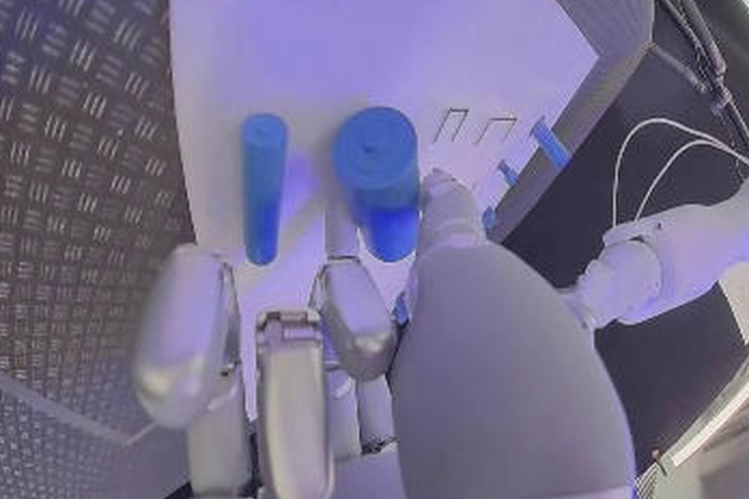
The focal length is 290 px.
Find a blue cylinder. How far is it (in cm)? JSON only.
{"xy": [265, 138], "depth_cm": 7.6}
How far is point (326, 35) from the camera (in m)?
0.079
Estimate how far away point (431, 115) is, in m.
0.142
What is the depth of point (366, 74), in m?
0.100
